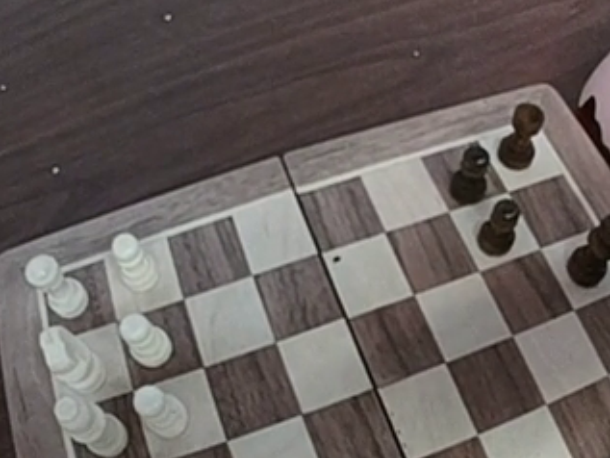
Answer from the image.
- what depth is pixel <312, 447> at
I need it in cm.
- 22.7 cm
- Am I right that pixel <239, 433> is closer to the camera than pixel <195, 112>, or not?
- yes
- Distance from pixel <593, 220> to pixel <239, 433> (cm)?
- 17.5 cm
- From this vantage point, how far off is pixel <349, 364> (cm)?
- 24.2 cm
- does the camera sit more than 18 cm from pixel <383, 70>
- yes
